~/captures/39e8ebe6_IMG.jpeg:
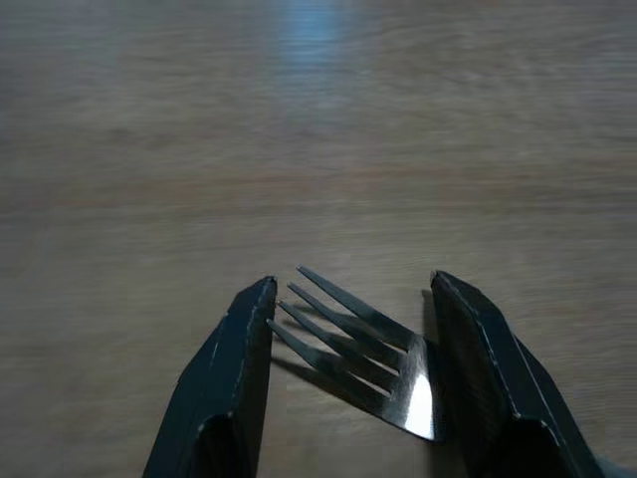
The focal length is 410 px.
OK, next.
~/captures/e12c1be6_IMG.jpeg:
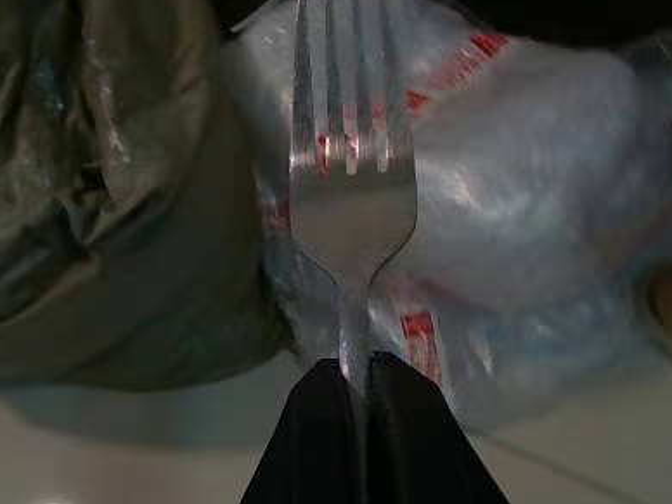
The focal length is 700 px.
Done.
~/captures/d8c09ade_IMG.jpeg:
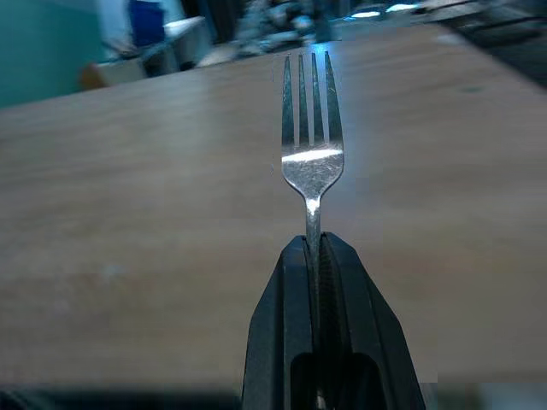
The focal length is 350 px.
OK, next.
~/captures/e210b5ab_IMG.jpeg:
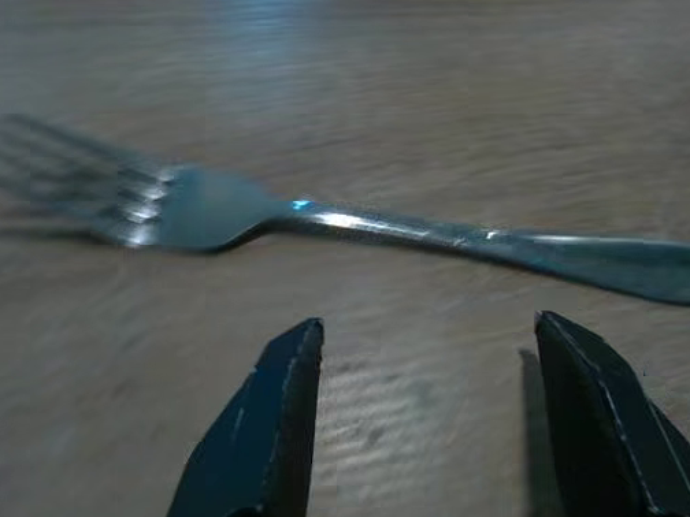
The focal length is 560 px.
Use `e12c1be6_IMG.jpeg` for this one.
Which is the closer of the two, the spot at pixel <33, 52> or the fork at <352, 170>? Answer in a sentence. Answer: I'd say the fork at <352, 170>.
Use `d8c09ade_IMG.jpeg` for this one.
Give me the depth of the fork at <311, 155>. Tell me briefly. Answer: Roughly 12cm.
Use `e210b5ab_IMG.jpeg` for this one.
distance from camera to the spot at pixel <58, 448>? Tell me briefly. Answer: Depth: 10cm.
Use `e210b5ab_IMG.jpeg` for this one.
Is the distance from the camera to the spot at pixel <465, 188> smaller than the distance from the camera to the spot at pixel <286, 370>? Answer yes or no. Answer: No
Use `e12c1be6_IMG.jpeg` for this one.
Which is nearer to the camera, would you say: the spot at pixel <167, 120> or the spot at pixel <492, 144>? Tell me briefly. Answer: Should be the spot at pixel <167, 120>.
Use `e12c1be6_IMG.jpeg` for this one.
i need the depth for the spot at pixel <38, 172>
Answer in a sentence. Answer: The depth is 54cm.
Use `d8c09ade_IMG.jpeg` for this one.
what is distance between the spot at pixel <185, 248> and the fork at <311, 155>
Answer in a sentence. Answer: That's roughly 12cm.
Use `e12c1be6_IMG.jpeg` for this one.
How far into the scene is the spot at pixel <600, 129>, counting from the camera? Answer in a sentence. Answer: It's roughly 67cm from the lens.
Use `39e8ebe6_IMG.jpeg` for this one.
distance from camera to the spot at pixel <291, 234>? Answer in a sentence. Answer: Its depth is about 12cm.
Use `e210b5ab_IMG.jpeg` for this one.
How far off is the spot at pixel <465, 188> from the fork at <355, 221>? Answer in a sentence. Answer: They're about 3cm apart.
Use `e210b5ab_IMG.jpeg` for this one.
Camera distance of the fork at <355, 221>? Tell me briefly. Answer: 13cm, roughly.
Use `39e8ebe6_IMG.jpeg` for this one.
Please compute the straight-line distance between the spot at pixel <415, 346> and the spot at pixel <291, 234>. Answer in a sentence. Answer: It's about 5cm.
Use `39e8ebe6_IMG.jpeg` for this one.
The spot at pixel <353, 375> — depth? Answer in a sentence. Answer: The camera is 10cm from the spot at pixel <353, 375>.
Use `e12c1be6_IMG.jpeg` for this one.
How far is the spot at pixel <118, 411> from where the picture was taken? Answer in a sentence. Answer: It's roughly 86cm from the lens.
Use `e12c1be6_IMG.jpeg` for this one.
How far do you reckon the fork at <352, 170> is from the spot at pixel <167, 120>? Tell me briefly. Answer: roughly 46cm
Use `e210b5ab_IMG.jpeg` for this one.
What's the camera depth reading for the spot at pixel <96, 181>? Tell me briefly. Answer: 13cm or so.
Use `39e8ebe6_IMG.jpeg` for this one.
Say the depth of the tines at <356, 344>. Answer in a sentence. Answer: The camera is 10cm from the tines at <356, 344>.
